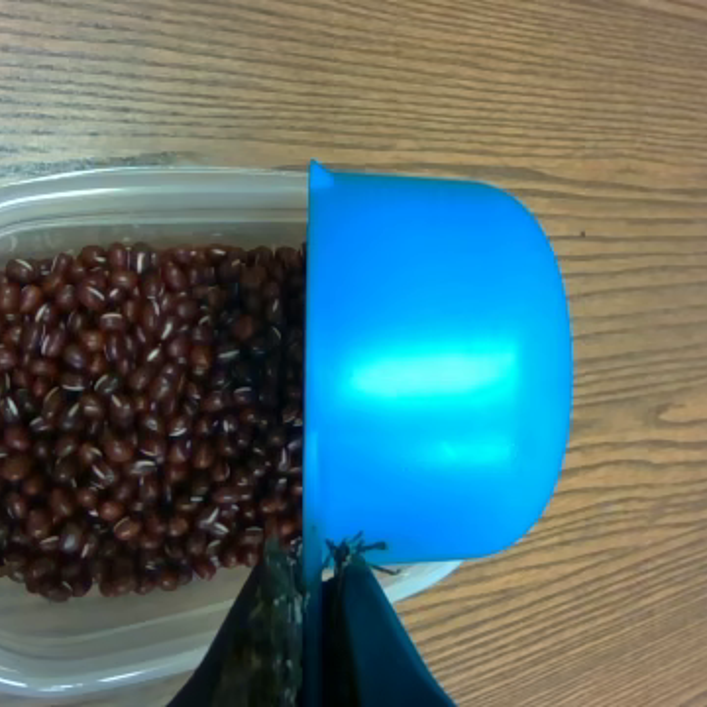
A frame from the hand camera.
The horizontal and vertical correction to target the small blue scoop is 0.7 in to the right and 1.1 in up.
